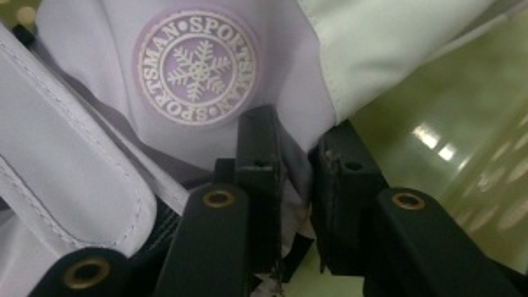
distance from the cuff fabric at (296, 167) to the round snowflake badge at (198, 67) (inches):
1.4
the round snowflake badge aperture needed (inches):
1.1
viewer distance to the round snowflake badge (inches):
3.6
